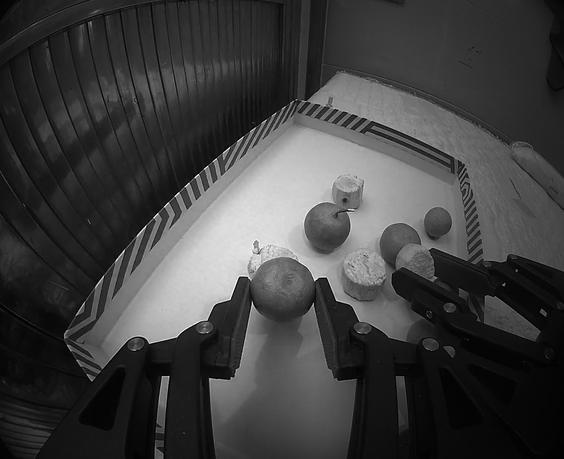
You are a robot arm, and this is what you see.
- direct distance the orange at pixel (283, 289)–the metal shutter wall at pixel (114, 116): 250 mm
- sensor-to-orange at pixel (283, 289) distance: 105 mm
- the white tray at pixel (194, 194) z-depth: 164 mm
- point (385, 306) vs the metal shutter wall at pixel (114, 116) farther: the metal shutter wall at pixel (114, 116)
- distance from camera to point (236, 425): 93 mm
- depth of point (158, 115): 244 mm
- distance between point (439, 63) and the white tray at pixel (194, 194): 790 mm
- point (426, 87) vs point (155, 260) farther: point (426, 87)
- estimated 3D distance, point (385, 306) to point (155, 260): 164 mm
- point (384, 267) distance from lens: 136 mm
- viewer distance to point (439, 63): 446 mm
